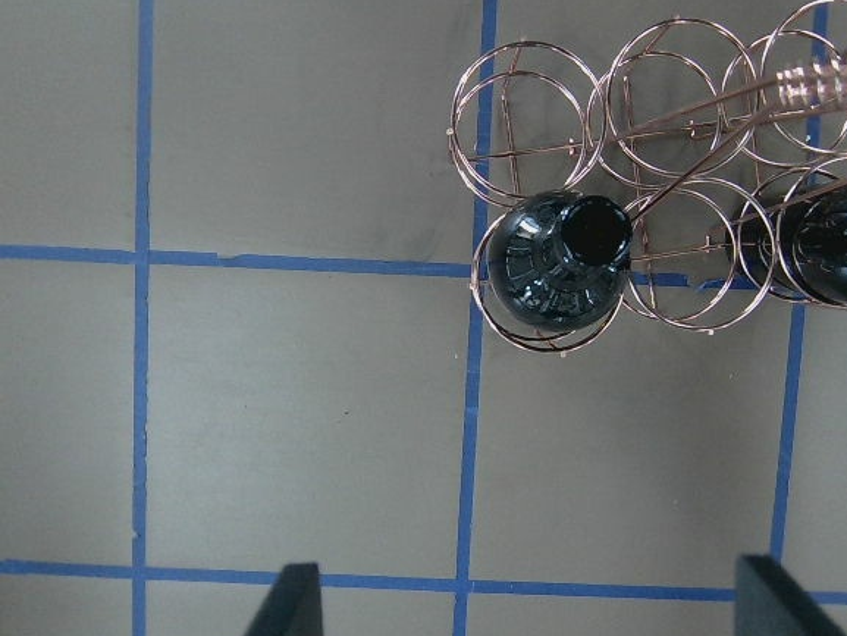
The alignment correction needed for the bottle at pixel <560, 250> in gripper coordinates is 19 mm to the right and 77 mm up.
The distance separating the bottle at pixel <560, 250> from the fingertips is 122 mm.
